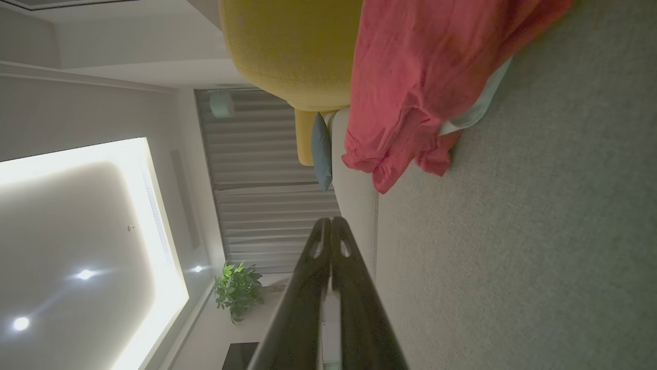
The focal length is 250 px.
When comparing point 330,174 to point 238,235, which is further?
point 238,235

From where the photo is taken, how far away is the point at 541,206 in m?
0.128

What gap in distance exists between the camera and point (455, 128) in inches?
6.71

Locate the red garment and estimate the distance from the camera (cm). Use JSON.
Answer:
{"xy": [416, 86], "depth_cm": 13.3}

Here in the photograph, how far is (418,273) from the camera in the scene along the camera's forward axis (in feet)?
0.870

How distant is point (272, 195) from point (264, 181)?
0.254 m

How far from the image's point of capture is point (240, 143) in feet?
12.468

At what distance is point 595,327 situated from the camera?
0.106m

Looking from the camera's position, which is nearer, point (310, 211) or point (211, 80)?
point (211, 80)

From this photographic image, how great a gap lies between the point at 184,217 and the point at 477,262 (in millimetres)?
4161

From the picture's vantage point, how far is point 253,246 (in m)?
4.342

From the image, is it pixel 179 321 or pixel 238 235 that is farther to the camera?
pixel 238 235

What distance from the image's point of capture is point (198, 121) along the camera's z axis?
11.821ft

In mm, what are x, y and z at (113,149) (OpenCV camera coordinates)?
(-2045, -528, 2337)

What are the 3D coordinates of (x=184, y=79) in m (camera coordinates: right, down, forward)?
(-1.495, -1.298, 2.576)

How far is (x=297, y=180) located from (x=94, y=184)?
8.114 ft

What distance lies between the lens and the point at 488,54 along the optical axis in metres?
0.114

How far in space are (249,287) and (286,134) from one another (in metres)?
2.312
